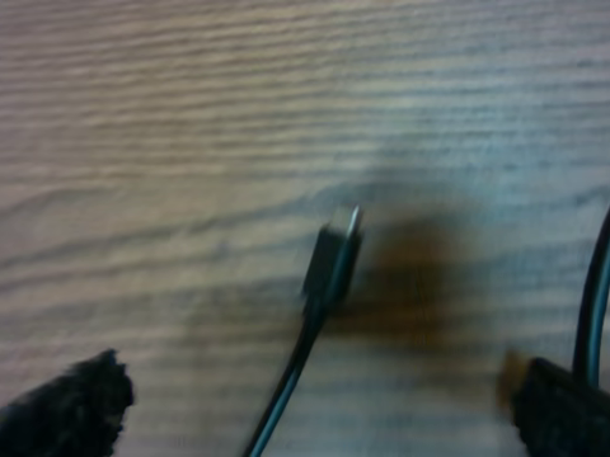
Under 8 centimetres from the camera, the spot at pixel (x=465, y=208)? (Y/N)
N
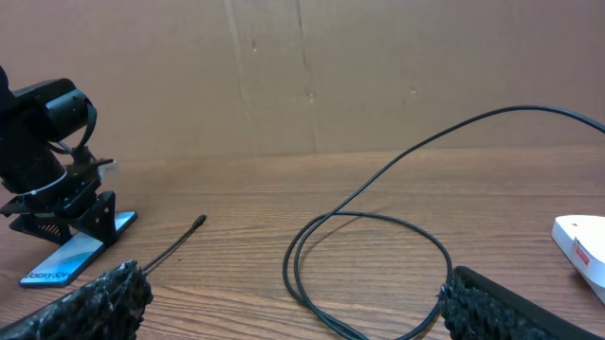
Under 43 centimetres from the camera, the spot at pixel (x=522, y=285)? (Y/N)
Y
